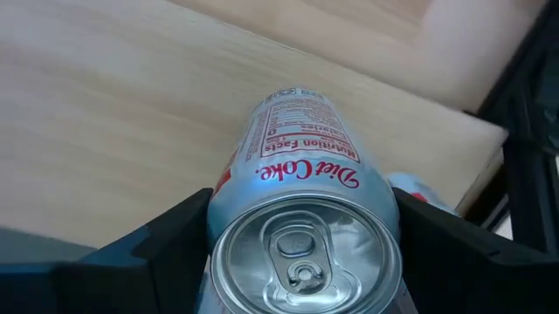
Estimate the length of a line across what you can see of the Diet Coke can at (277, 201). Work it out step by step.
Actual size ≈ 5.7 cm
Endpoints: (210, 201), (395, 201)
Size in pixels = 395 - 210 = 185 px
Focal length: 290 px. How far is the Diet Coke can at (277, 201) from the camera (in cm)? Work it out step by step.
Distance from the camera = focal length × actual size / size in pixels = 290 × 5.7 / 185 = 8.9 cm
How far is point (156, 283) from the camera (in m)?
0.064
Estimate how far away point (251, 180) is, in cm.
8.4
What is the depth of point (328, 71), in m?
0.184
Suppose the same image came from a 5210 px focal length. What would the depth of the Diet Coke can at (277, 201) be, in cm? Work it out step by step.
Distance from the camera = focal length × actual size / size in pixels = 5210 × 5.7 / 185 = 160.5 cm
